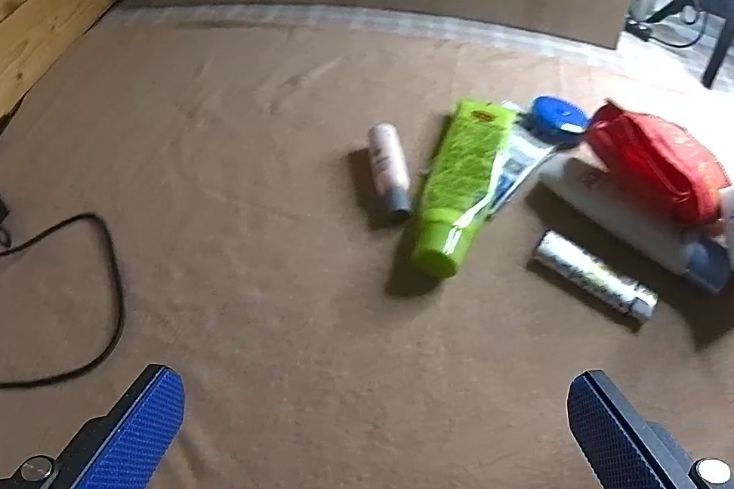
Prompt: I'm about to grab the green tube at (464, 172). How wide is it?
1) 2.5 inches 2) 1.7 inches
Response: 2

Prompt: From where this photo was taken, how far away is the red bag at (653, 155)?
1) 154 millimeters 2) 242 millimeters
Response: 2

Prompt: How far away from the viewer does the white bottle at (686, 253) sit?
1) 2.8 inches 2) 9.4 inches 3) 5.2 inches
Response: 2

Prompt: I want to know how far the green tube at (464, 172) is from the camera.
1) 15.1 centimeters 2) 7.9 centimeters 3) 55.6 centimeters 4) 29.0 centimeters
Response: 4

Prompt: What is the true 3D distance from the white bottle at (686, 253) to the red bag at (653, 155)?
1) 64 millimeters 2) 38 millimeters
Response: 1

